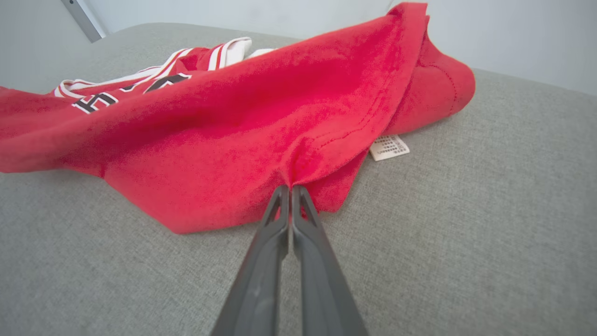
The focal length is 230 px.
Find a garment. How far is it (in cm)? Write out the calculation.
Position in the image: (204, 136)
Opposite edges: (72, 169), (474, 85)
Size in pixels = sqrt((474 - 72)^2 + (169 - 85)^2) = 411 px
Physical size: about 28.1 cm
Depth = focal length * physical size / size in pixels = 230 * 28.1 / 411 = 15.7 cm
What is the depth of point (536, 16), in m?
0.277
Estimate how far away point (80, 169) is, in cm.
15.7
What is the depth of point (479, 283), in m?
0.100
